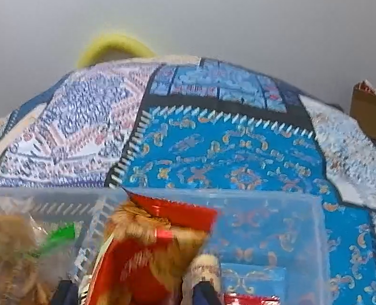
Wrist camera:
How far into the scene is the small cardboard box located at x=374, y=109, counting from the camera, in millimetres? 964
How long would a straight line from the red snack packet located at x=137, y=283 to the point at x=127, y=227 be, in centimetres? 2.2
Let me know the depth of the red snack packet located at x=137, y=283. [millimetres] 99
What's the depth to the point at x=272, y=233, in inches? 8.7
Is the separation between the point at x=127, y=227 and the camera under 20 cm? yes
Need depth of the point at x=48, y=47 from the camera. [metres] 1.162
